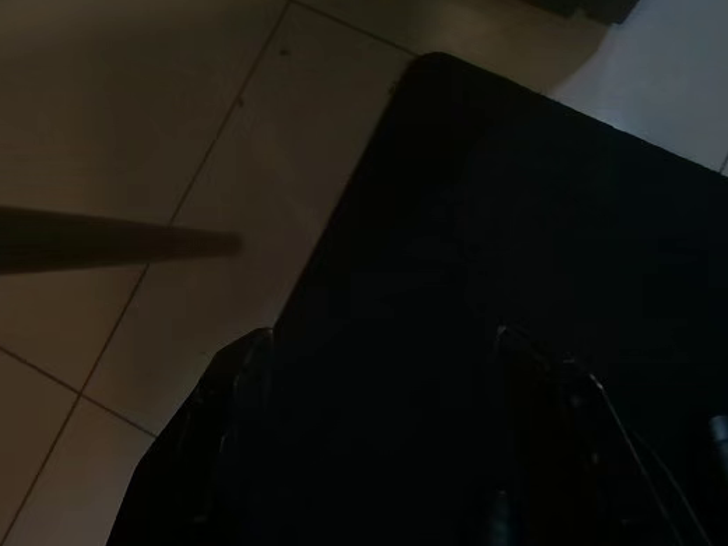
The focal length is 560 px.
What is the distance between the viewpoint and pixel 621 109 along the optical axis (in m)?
0.709

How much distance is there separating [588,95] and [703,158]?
0.158m

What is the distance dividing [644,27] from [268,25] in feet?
1.614

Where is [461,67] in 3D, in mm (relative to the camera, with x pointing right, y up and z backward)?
(125, 264, -731)

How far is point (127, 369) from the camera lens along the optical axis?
0.731 m

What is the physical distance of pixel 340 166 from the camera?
73.7 cm

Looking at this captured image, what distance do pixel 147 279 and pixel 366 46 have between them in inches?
16.94

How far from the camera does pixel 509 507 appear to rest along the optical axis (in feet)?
2.094

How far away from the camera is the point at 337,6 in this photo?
77.7cm

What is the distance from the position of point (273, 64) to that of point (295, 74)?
36 mm

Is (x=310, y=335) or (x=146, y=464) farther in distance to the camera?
(x=310, y=335)

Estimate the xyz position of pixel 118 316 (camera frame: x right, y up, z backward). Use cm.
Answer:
(-33.2, -5.9, -74.2)

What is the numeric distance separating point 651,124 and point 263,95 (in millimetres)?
502

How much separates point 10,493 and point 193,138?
54.1 centimetres

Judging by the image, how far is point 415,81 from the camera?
738mm

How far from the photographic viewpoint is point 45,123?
2.644ft

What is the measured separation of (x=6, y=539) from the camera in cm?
71.5

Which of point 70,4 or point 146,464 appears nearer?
point 146,464

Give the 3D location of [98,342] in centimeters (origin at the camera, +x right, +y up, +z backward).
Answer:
(-35.8, -9.4, -73.9)

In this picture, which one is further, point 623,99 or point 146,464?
point 623,99

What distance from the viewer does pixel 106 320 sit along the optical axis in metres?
0.743
